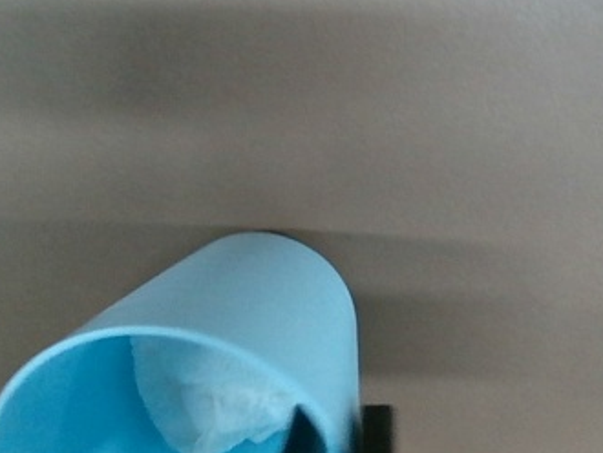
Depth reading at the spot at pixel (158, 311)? approximately 6.0 inches
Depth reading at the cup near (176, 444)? approximately 8.2 inches
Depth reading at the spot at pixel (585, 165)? approximately 7.7 inches
